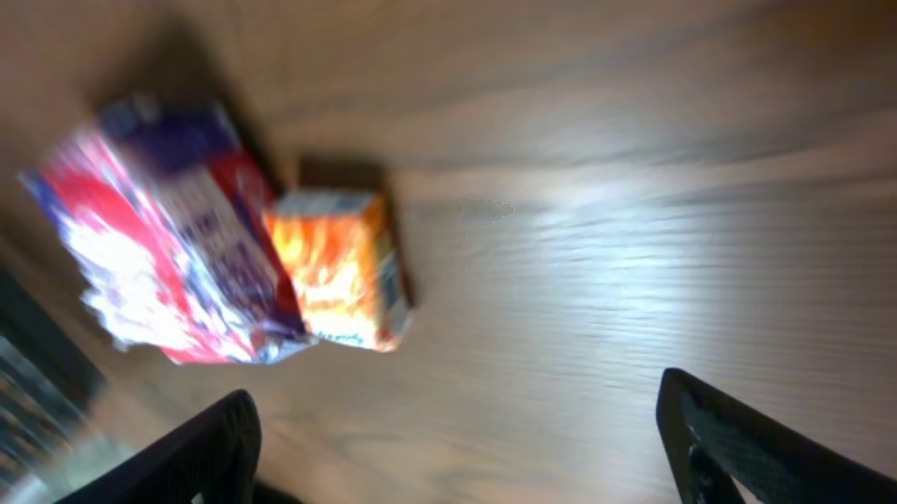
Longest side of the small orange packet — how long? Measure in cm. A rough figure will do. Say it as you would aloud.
seven centimetres
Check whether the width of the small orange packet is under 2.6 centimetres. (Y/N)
N
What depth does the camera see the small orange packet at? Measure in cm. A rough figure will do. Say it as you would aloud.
nineteen centimetres
